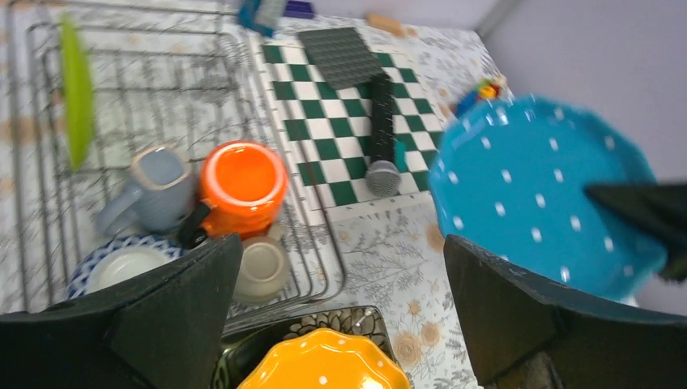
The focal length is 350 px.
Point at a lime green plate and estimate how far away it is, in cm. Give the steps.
Pixel: (77, 84)
Edges: (72, 23), (83, 160)
Size in pixels = √((83 - 72)² + (160 - 23)²) = 137 px
True size ≈ 12.1 cm
Depth = focal length · true size / size in pixels = 350 · 12.1 / 137 = 30.9 cm
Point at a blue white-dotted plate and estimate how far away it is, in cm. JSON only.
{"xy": [132, 254], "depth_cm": 29.8}
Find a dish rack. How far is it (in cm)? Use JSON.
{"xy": [177, 92], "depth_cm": 47.2}
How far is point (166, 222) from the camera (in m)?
0.335
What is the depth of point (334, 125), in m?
0.549
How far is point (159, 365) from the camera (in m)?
0.085
